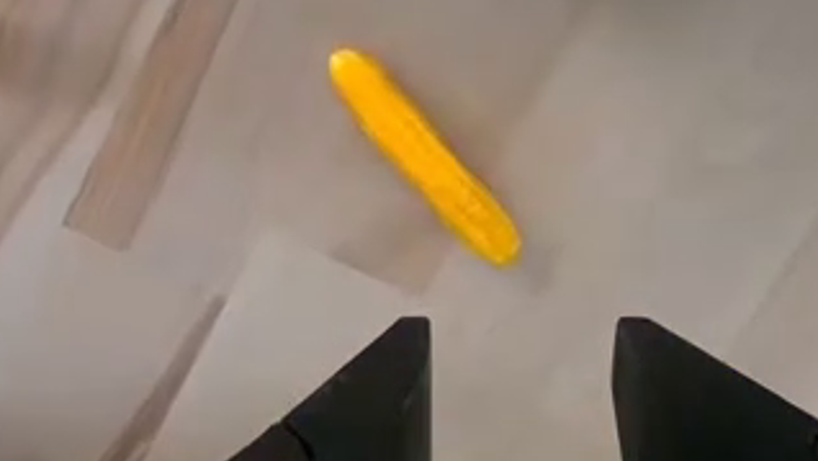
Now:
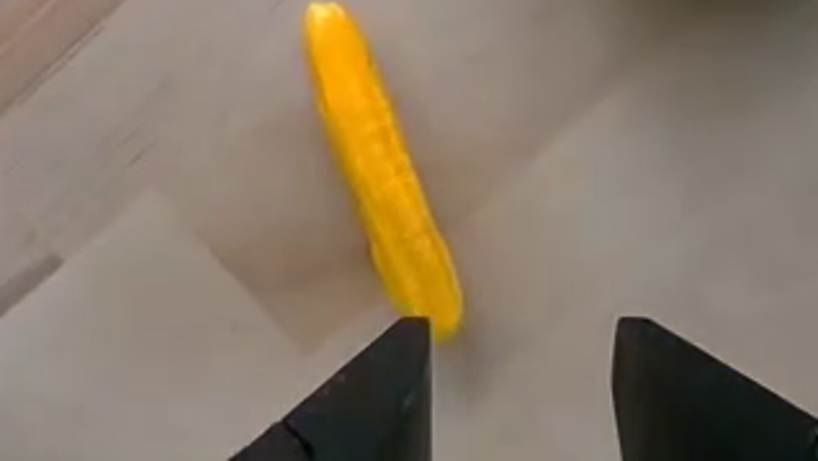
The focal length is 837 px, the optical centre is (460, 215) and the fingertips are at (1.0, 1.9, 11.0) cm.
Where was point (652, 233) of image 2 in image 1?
[640, 130]
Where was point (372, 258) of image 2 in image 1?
[442, 224]
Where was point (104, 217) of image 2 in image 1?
[242, 257]
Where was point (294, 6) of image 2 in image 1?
[320, 62]
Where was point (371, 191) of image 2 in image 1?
[426, 181]
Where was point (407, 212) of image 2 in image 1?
[457, 189]
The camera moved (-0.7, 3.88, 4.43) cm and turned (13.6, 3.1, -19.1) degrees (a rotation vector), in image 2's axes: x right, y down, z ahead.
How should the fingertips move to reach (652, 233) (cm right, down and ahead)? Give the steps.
Same point in image 1: (640, 130)
Lens distortion: small
Corrected for the turn = (640, 130) rotated by (-13.6, -3.1, 19.1) degrees = (580, 382)
Parallax in y = 382 - 233 = 149 px
Pixels from centre = 382 - 215 = 167 px
Depth = (focal length · move down - pixels from centre · move ahead) / parallax = (837 · 3.88 - 167 · 4.43) / 149 = (3247.56 - 739.81) / 149 = 2507.75 / 149 = 16.8 cm
Right of the camera = (x - centre x) · depth / focal length = (652 - 460) · 16.8 / 837 = 3.9 cm
Down from the camera = (y - centre y) · depth / focal length = (233 - 215) · 16.8 / 837 = 0.4 cm
Offset = (right, down, depth) - fingertips = (3.9, 0.4, 16.8) - (1.0, 1.9, 11.0) = (2.9, -1.5, 5.8) cm
Would closing now pinch that exact spot? no
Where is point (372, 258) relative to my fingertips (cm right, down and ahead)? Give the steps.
Same point in image 1: (442, 224)
Lens distortion: small
Corrected for the turn = (442, 224) rotated by (-13.6, -3.1, 19.1) degrees = (360, 409)
Parallax in y = 409 - 258 = 151 px
Pixels from centre = 409 - 215 = 194 px
Depth = (focal length · move down - pixels from centre · move ahead) / parallax = (837 · 3.88 - 194 · 4.43) / 151 = (3247.56 - 859.42) / 151 = 2388.14 / 151 = 15.8 cm
Right of the camera = (x - centre x) · depth / focal length = (372 - 460) · 15.8 / 837 = -1.7 cm
Down from the camera = (y - centre y) · depth / focal length = (258 - 215) · 15.8 / 837 = 0.8 cm
Offset = (right, down, depth) - fingertips = (-1.7, 0.8, 15.8) - (1.0, 1.9, 11.0) = (-2.7, -1.1, 4.8) cm
Would closing now pinch that exact spot? no
